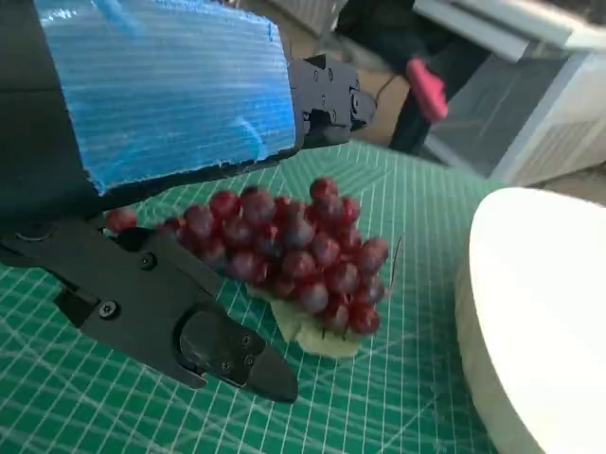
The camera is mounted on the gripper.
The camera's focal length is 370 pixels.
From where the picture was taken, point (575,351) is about 256 millimetres away.
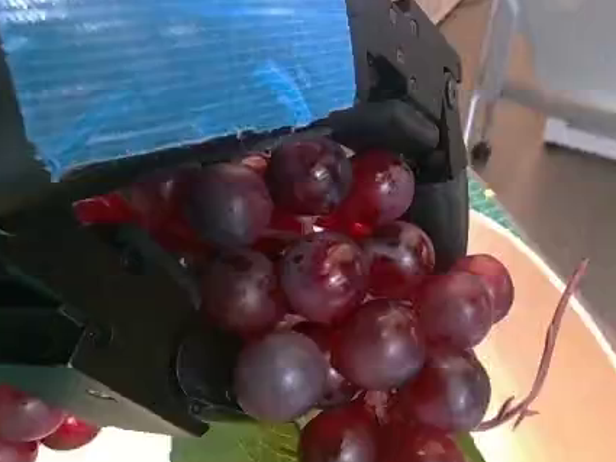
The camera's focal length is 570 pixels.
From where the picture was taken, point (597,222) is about 1370 millimetres away.
